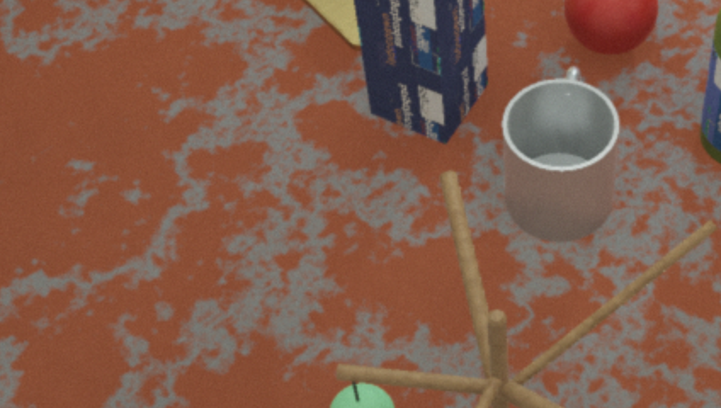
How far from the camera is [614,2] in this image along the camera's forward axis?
1.078 m

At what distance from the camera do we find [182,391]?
0.995 metres

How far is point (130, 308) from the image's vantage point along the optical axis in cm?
103.9

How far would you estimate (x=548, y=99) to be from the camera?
3.346 feet

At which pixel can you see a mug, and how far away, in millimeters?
[560,138], 1059 millimeters

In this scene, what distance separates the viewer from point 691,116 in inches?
42.80

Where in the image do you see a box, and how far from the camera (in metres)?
(420, 7), 0.975 metres

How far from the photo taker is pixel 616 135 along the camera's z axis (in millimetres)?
971
